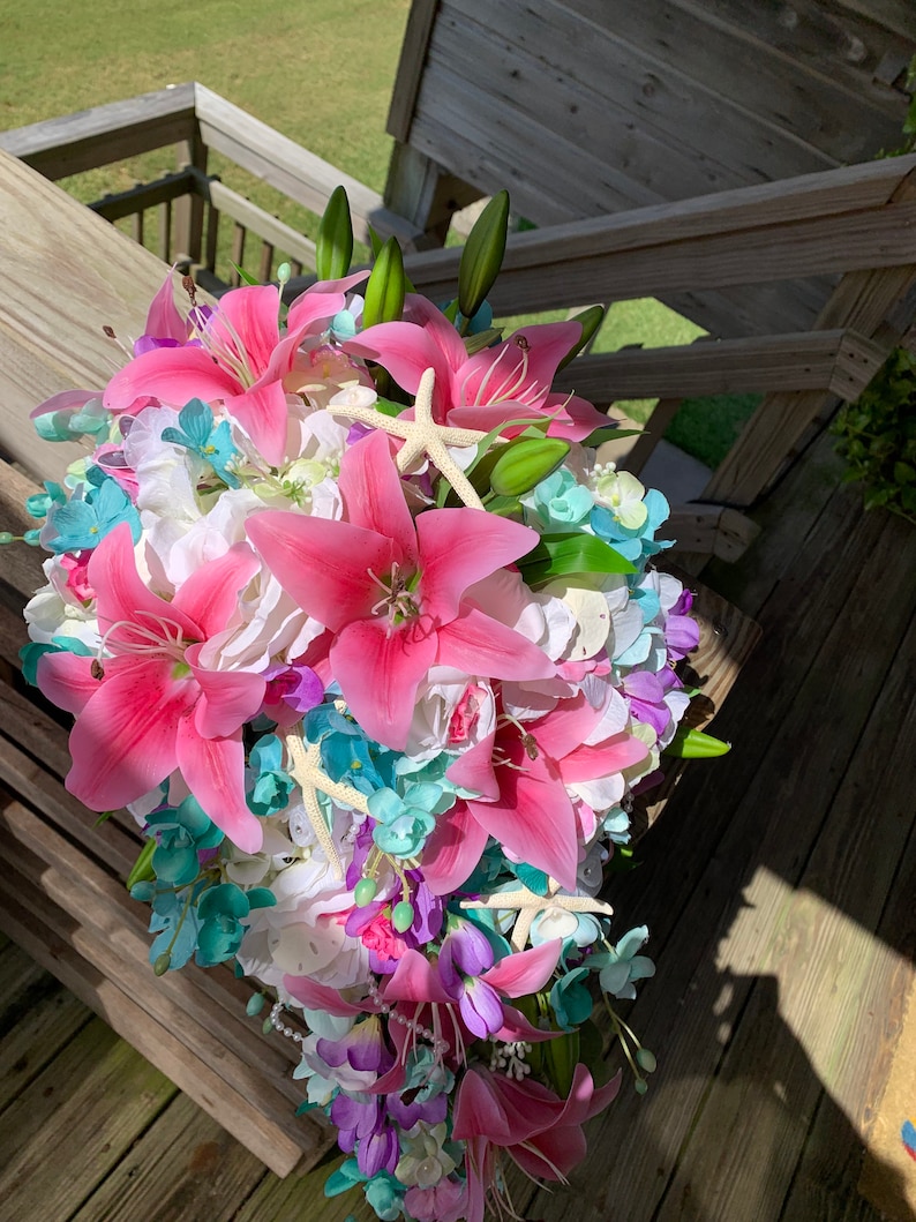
In this picture, how far from the camera is the pink lily petal near (127, 734)? -> Along the camera's viewing axis, the pink lily petal near (127, 734) is 20.2 in out.
Ranking the green lily bud near (482, 254) and the wooden post near (190, 201) by distance from the camera, which comes out farther? -> Ranking the green lily bud near (482, 254) and the wooden post near (190, 201) by depth, the farther comes out as the wooden post.
Along the viewing direction, how far away is the white starfish near (418, 435)? -> The estimated depth of the white starfish near (418, 435) from the camera is 20.8 in.
